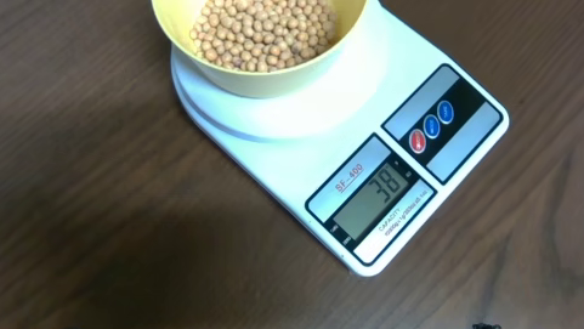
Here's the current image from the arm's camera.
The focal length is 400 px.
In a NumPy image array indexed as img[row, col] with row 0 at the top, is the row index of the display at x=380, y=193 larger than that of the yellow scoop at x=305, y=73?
Yes
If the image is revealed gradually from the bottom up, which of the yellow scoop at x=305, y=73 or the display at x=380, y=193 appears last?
The yellow scoop
